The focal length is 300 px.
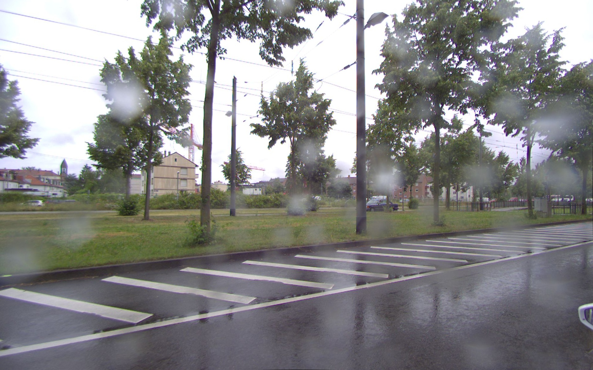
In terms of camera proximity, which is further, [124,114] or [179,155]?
[179,155]

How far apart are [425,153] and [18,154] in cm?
3342

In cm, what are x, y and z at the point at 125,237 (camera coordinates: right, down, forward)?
(-492, 137, 862)

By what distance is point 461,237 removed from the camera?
34.1 ft

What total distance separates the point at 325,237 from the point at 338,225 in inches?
155

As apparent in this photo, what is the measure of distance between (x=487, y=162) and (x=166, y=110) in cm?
5986

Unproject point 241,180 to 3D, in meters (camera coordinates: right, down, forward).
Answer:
(-6.19, -0.70, 32.87)

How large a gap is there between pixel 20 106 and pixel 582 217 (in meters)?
41.3

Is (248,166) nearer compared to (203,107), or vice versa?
(203,107)

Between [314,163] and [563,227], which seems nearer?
[563,227]

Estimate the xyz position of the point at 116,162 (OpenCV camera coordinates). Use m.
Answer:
(-16.10, -2.15, 26.87)

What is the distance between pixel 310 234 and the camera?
29.5 feet

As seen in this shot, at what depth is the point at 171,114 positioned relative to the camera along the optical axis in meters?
16.6

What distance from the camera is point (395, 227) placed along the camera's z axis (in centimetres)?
1137

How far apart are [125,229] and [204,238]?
4233mm

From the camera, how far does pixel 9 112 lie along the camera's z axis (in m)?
22.2

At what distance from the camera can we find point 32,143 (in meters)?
23.8

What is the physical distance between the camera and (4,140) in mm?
22232

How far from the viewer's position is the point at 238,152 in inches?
1295

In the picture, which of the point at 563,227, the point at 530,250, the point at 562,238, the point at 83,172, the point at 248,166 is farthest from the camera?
the point at 83,172

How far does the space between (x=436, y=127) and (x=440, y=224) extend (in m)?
3.96

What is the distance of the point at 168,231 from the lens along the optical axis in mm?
10324

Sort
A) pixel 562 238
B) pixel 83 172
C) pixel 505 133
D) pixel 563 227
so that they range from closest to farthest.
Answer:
pixel 562 238, pixel 563 227, pixel 505 133, pixel 83 172
